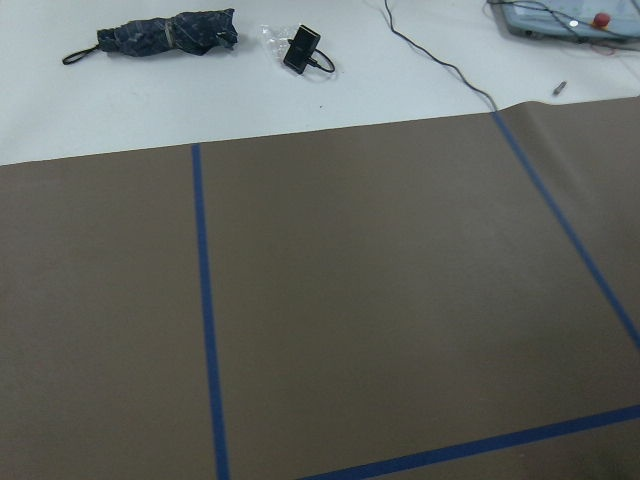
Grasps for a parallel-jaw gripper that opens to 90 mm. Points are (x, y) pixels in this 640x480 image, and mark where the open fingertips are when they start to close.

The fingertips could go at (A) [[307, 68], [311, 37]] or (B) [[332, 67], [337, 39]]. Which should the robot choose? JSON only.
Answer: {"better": "A", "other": "misses"}

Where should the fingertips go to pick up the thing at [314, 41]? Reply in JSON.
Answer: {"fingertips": [[277, 47], [333, 54]]}

